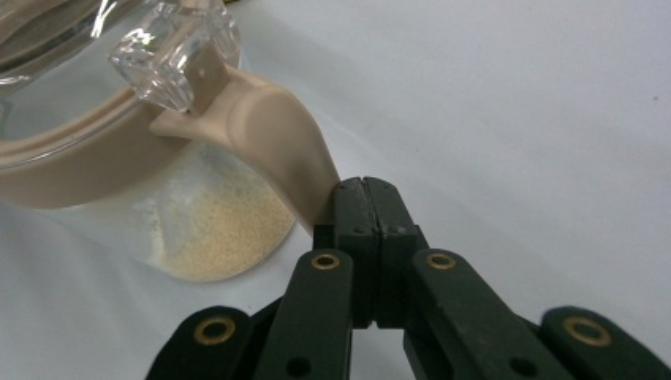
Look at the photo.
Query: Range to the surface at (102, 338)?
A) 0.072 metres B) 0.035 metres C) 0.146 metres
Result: C
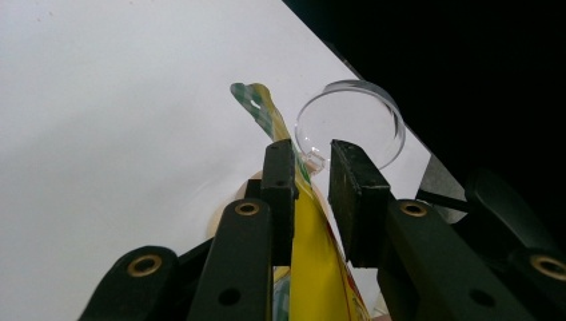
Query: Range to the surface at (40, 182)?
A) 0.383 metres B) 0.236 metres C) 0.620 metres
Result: B
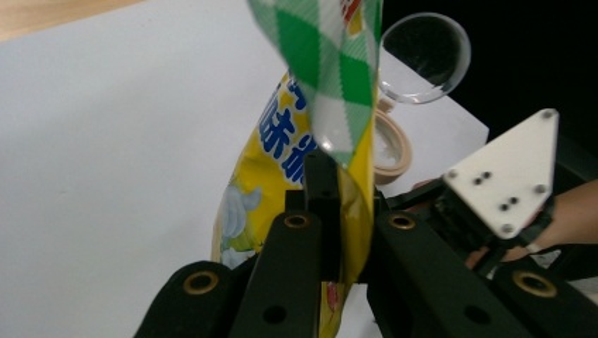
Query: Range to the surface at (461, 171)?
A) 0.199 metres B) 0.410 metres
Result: A
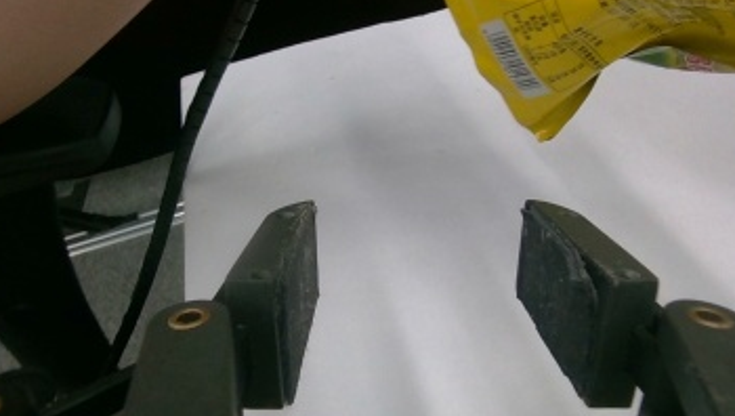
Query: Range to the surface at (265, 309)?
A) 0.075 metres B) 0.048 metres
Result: A
